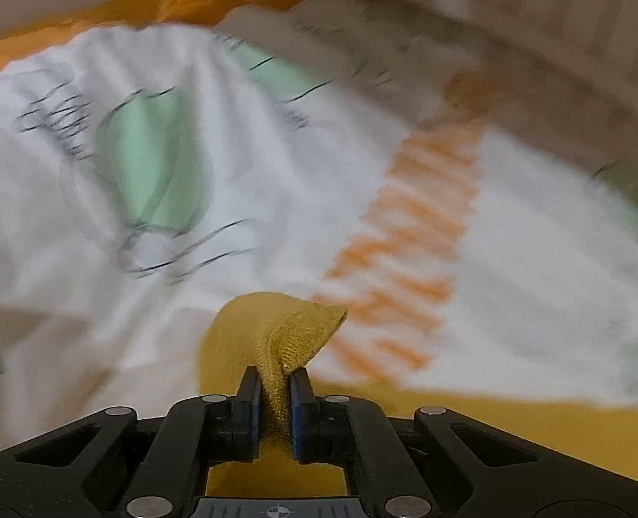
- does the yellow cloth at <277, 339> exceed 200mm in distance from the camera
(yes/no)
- No.
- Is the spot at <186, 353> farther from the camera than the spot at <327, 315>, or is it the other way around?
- The spot at <186, 353>.
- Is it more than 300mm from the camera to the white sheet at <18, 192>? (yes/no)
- No.
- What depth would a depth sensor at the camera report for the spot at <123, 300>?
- About 239mm.
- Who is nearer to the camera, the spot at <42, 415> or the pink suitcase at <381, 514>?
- Pink suitcase not visible.
